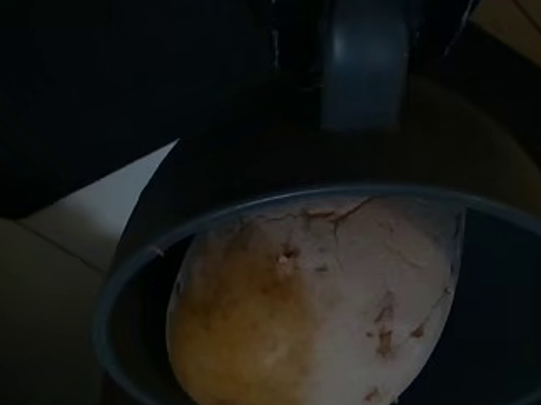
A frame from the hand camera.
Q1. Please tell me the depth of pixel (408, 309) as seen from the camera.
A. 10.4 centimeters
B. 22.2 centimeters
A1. A.

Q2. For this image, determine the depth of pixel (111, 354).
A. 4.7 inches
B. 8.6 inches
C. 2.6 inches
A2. A.

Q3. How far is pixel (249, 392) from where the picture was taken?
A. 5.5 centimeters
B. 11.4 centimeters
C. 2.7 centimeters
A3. B.

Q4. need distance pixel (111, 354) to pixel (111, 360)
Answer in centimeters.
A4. 0.2 centimeters

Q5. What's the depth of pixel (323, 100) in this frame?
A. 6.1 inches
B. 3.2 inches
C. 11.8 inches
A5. B.

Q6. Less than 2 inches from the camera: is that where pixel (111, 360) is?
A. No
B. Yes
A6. A.

